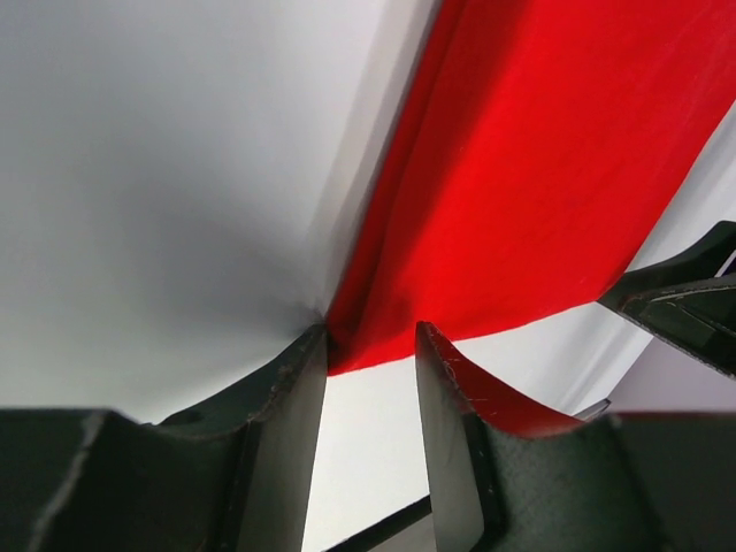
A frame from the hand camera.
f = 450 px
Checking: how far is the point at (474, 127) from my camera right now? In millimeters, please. Around 122 millimeters
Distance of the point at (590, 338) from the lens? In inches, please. Around 16.6 inches
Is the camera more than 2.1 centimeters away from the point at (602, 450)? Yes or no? Yes
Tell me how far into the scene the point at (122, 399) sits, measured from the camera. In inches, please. Around 4.7 inches
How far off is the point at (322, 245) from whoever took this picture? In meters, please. Around 0.132 meters
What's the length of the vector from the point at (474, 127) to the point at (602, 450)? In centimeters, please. Around 10.2 centimeters
